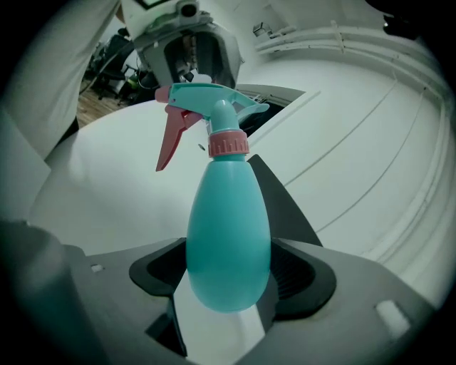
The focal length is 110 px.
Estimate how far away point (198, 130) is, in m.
0.97
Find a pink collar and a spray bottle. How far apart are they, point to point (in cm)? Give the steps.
Pink collar: at (229, 145), depth ≈ 8.3 cm
Spray bottle: at (229, 242), depth ≈ 7.0 cm
Difference in the image plane ≈ 7.3 cm
Depth difference = 8.3 − 7.0 = 1.3 cm
Total distance = √(difference in the image plane² + depth difference²) = √(7.3² + 1.3²) = 7.4 cm
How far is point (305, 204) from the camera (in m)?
0.48
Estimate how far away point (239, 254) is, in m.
0.07
